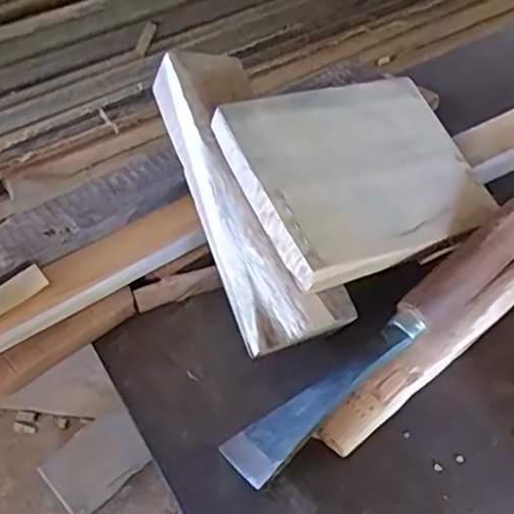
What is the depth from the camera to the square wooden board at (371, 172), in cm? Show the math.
Edge pixels: (275, 95), (366, 276)
Actual size parallel to the image plane: about 14.3 cm
Size in the image = sqrt((366 - 275)^2 + (276 - 95)^2) = 203 px
Focal length: about 630 px
Distance from the camera = focal length * actual size / size in the image = 630 * 14.3 / 203 = 44.4 cm
